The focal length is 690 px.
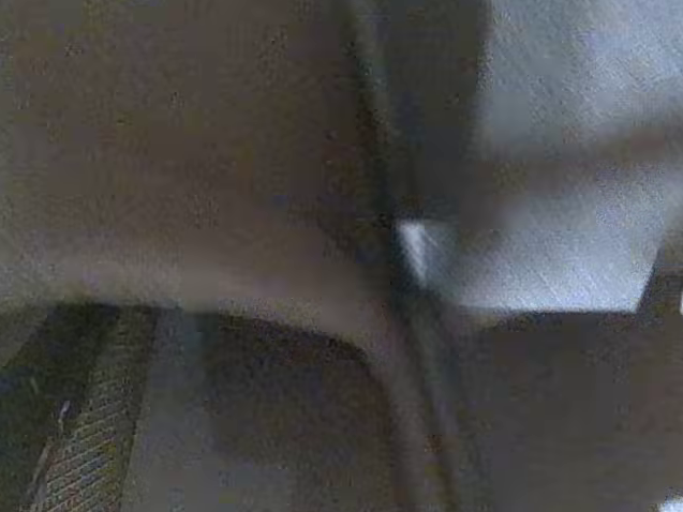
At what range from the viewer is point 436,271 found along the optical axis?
119mm

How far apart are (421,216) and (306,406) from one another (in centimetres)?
4.4

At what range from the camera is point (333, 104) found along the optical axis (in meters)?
0.118

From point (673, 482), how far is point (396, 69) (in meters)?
0.100

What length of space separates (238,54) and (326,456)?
0.078 m

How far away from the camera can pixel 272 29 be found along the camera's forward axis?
11.5cm

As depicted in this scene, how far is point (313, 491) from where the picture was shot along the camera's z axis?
140 millimetres

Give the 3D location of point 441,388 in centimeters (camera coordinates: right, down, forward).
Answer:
(1.9, 2.5, 12.7)

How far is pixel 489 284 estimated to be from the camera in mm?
116

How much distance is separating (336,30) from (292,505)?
0.092 meters

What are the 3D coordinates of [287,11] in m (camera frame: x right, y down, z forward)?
(-0.009, -0.040, 0.116)

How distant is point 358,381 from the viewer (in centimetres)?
12.8

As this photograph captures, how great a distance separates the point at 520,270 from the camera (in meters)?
0.115

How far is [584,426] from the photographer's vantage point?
0.129 meters

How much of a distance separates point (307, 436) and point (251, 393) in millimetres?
15

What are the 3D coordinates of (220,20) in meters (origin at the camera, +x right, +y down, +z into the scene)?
(-0.019, -0.038, 0.114)

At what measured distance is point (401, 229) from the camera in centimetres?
12.1

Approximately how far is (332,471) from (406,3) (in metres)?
0.090
